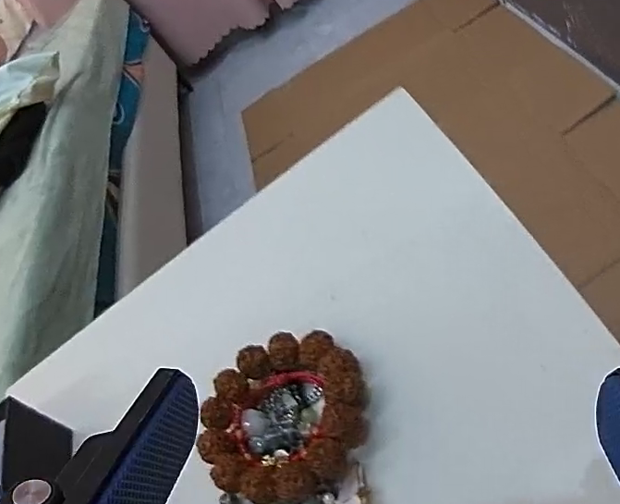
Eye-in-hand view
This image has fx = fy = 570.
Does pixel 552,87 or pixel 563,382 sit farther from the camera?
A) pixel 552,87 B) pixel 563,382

A

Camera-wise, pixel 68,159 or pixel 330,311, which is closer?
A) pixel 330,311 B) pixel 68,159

A

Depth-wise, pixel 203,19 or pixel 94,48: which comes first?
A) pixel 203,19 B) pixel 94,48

B

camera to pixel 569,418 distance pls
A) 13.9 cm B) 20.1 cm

B

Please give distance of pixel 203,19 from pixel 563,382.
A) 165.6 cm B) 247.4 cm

A

